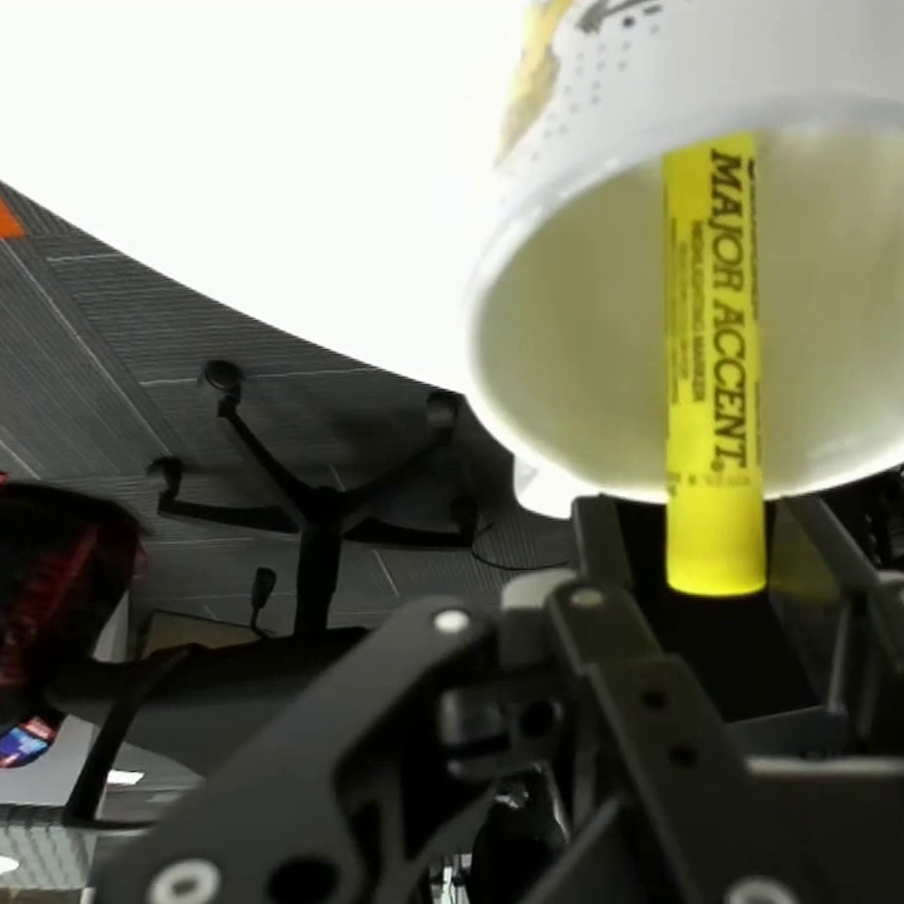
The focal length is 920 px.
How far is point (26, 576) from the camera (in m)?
1.751
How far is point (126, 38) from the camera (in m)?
0.191
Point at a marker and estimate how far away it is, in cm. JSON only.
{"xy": [713, 365], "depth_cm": 15.9}
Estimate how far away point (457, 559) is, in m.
2.117
